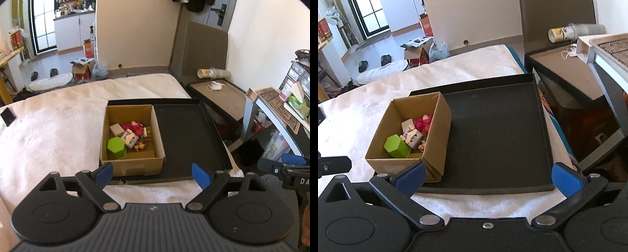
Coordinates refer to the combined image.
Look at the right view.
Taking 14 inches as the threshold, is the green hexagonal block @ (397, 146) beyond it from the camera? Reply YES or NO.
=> YES
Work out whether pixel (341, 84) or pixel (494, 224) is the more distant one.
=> pixel (341, 84)
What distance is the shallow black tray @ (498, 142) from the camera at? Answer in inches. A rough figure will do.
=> 18 inches
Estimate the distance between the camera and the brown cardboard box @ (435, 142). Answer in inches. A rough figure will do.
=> 16 inches
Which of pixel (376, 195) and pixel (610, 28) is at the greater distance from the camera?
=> pixel (610, 28)
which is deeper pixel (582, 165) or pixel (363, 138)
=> pixel (582, 165)
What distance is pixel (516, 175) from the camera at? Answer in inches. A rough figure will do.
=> 16 inches
